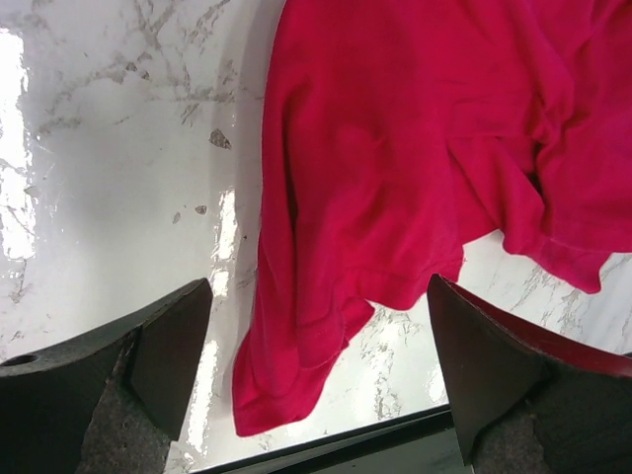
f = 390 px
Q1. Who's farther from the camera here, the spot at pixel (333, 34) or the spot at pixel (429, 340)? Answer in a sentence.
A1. Looking at the spot at pixel (333, 34) and the spot at pixel (429, 340), the one further back is the spot at pixel (429, 340).

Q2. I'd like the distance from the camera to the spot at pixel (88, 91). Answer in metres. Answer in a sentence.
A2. The depth of the spot at pixel (88, 91) is 0.143m.

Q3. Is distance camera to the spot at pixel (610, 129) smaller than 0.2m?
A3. No.

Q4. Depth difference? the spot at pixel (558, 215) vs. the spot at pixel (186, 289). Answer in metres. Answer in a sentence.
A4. The camera's distance to the spot at pixel (558, 215) is greater than its distance to the spot at pixel (186, 289) by 0.139m.

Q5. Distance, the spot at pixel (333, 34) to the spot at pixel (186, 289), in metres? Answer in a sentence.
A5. A straight line from the spot at pixel (333, 34) to the spot at pixel (186, 289) would be 0.119m long.

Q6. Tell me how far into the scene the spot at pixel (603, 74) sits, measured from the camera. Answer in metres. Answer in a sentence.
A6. From the viewpoint of this photo, the spot at pixel (603, 74) is 0.247m away.

